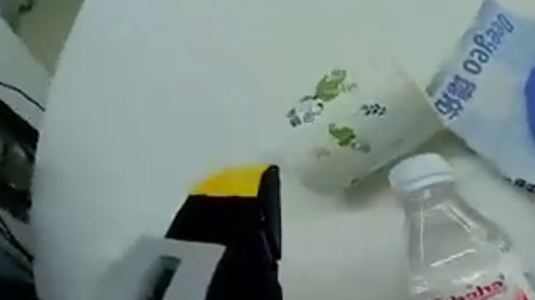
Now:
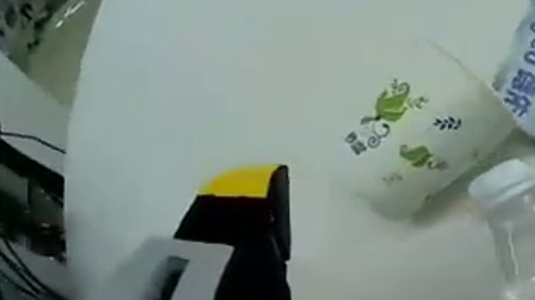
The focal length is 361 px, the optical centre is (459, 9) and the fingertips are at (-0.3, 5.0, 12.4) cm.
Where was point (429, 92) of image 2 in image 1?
[360, 80]
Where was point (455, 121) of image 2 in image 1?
[380, 108]
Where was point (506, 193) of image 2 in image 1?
[420, 182]
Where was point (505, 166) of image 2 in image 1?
[424, 158]
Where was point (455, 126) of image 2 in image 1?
[380, 113]
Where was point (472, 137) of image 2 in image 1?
[396, 126]
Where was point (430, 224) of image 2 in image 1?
[357, 207]
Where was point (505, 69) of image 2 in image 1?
[442, 73]
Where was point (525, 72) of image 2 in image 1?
[461, 79]
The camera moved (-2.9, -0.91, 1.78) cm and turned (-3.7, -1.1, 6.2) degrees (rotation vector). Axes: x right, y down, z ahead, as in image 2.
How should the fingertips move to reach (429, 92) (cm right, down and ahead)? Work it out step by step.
Same point in image 1: (360, 80)
Lens distortion: small
Without the rotation = (360, 80) rotated by (3.7, 1.1, -6.2) degrees = (375, 66)
Parallax in x = 375 - 429 = -54 px
Pixels from centre = 375 - 459 = -84 px
Depth = (focal length * move right - pixels from centre * move ahead) / parallax = (361 * (-2.9) - (-84) * 1.78) / (-54) = (-1046.9 - (-149.52)) / (-54) = -897.38 / (-54) = 16.6 cm
Right of the camera = (x - centre x) * depth / focal length = (429 - 459) * 16.6 / 361 = -1.4 cm
Down from the camera = (y - centre y) * depth / focal length = (92 - 9) * 16.6 / 361 = 3.8 cm
Offset = (right, down, depth) - fingertips = (-1.4, 3.8, 16.6) - (-0.3, 5.0, 12.4) = (-1.1, -1.2, 4.2) cm
Is that point where the fingertips would close? no
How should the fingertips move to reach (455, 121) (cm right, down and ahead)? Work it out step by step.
Same point in image 1: (380, 108)
Lens distortion: small
Without the rotation = (380, 108) rotated by (3.7, 1.1, -6.2) degrees = (398, 90)
Parallax in x = 398 - 455 = -57 px
Pixels from centre = 398 - 459 = -61 px
Depth = (focal length * move right - pixels from centre * move ahead) / parallax = (361 * (-2.9) - (-61) * 1.78) / (-57) = (-1046.9 - (-108.58)) / (-57) = -938.32 / (-57) = 16.5 cm
Right of the camera: about -0.2 cm
Down from the camera: about 5.3 cm
Offset = (right, down, depth) - fingertips = (-0.2, 5.3, 16.5) - (-0.3, 5.0, 12.4) = (0.1, 0.3, 4.1) cm
Is that point where the fingertips would close? no
